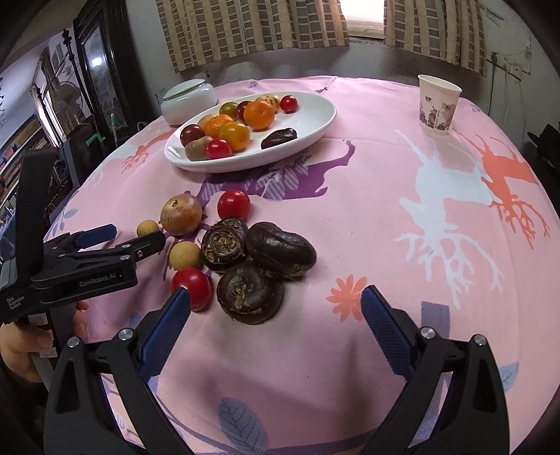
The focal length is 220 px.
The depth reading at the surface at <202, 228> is 19.5 centimetres.
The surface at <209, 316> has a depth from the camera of 13.9 centimetres.
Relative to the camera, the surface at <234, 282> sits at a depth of 13.1 centimetres.
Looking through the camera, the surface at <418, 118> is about 27.1 centimetres away.
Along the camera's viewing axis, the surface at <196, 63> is 78.8 centimetres out.
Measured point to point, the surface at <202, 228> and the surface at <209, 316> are 8.7 centimetres apart.
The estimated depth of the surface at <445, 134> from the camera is 23.2 centimetres.
